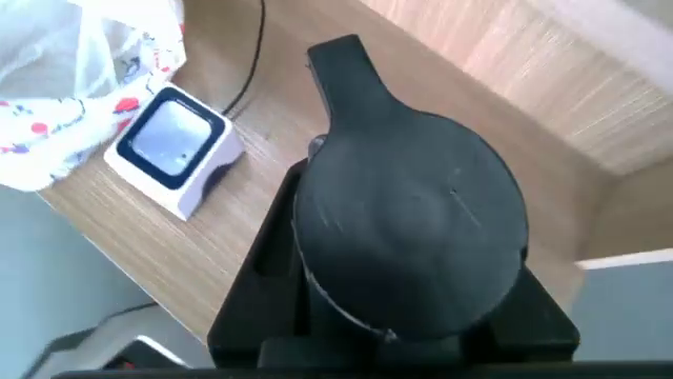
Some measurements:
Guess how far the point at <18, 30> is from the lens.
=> ~0.422 m.
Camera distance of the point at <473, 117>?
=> ~0.464 m.
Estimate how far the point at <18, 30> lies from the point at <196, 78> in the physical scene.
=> ~0.218 m.
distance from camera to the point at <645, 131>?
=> ~0.384 m.
